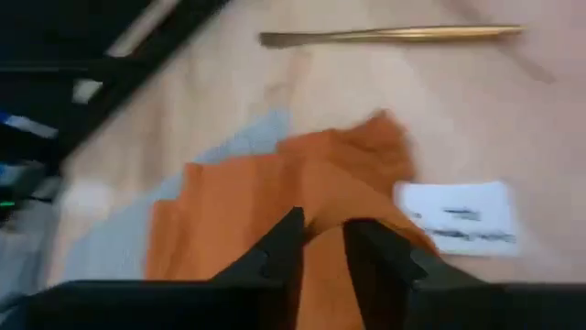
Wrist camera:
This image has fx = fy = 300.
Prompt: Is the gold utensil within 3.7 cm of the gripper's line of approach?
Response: no

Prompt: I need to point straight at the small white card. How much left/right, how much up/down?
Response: right 7.0 cm, then down 2.1 cm

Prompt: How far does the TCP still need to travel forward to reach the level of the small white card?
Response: 3.2 cm

